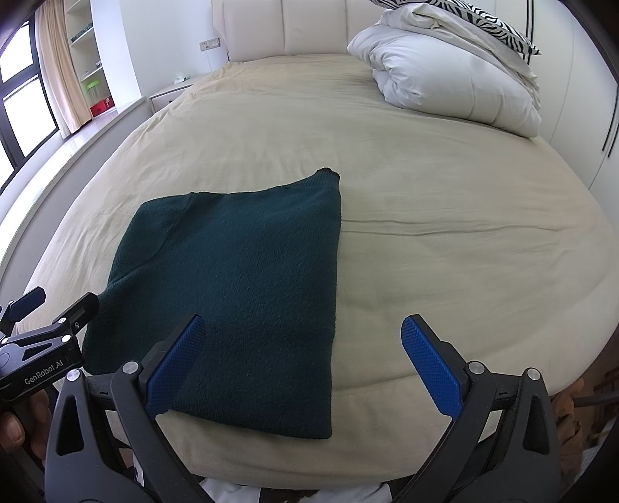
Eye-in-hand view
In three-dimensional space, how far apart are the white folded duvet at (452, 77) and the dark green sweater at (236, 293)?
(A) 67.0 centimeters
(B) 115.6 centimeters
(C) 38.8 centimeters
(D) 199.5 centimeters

(A) 67.0 centimeters

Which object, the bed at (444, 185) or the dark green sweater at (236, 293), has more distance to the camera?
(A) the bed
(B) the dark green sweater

(A) the bed

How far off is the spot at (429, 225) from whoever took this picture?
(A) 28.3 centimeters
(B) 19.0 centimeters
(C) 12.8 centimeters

(A) 28.3 centimeters

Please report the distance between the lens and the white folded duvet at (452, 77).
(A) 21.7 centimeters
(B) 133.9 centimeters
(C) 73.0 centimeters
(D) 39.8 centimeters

(D) 39.8 centimeters

